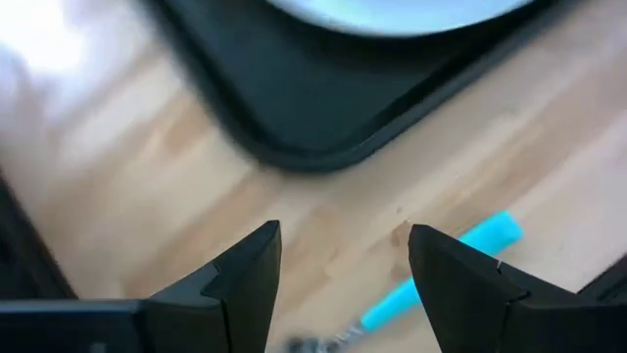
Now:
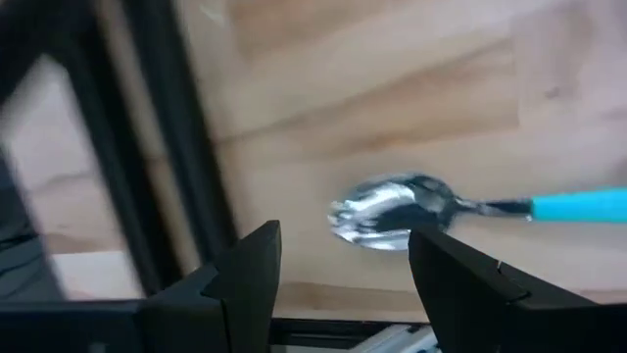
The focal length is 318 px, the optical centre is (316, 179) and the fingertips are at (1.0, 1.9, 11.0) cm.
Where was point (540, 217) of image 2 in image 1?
[369, 328]
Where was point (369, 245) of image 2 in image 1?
out of view
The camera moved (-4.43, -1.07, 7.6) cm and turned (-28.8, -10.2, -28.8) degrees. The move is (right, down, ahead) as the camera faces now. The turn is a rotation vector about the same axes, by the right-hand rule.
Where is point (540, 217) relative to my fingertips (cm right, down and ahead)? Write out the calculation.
In image 1: (369, 328)
Lens distortion: small
With the camera's turn undone = (369, 328) rotated by (28.8, 10.2, 28.8) degrees = (384, 186)
Disparity in x = 384 − 540 = -156 px
Pixels from centre = 384 − 316 = 68 px
Depth = (focal length × move right − pixels from centre × move ahead) ÷ disparity = (318 × (-4.43) − 68 × 7.6) ÷ (-156) = (-1408.74 − 516.8) ÷ (-156) = -1925.54 ÷ (-156) = 12.3 cm
Right of the camera = (x − centre x) × depth ÷ focal length = (540 − 316) × 12.3 ÷ 318 = 8.7 cm
Down from the camera = (y − centre y) × depth ÷ focal length = (217 − 179) × 12.3 ÷ 318 = 1.5 cm
Offset = (right, down, depth) − fingertips = (8.7, 1.5, 12.3) − (1.0, 1.9, 11.0) = (7.7, -0.4, 1.3) cm
Would the fingertips close on that exact spot? no
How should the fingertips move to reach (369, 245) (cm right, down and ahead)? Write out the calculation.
In image 1: out of view, so can't triangulate
Depth by eye ≈ 16.1 cm
Right of the camera = (x − centre x) × depth ÷ focal length = (369 − 316) × 16.1 ÷ 318 = 2.7 cm
Down from the camera = (y − centre y) × depth ÷ focal length = (245 − 179) × 16.1 ÷ 318 = 3.3 cm
Offset = (right, down, depth) − fingertips = (2.7, 3.3, 16.1) − (1.0, 1.9, 11.0) = (1.7, 1.4, 5.1) cm
Would the fingertips close on that exact spot? no
